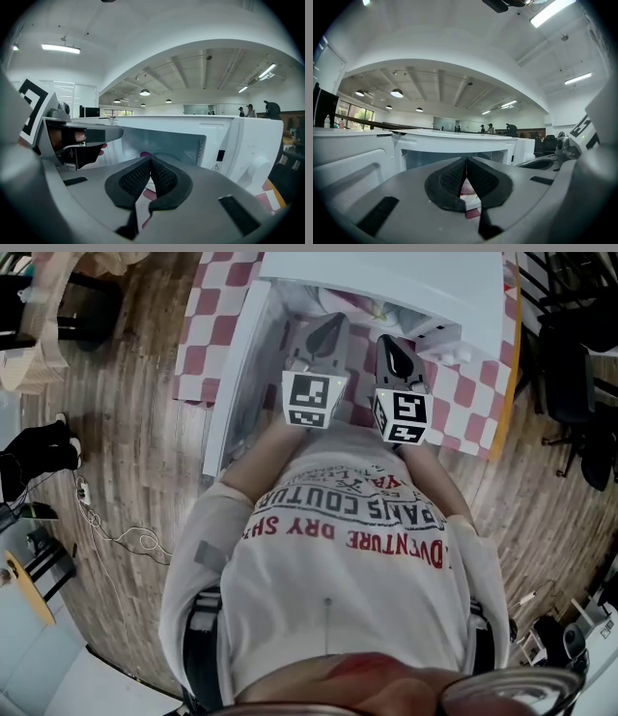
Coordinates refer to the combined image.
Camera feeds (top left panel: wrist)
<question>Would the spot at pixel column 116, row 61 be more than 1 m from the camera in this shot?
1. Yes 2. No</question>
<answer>1</answer>
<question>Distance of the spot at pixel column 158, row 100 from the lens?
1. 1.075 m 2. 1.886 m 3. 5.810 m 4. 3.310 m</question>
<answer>3</answer>
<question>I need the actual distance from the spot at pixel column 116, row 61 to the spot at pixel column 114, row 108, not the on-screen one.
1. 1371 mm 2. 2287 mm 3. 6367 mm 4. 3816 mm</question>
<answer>4</answer>
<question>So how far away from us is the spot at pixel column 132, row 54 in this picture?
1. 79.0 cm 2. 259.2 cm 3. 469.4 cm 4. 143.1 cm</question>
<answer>4</answer>
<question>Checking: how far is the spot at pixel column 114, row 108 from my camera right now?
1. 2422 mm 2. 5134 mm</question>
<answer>2</answer>
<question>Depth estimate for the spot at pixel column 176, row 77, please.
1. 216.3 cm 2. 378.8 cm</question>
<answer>2</answer>
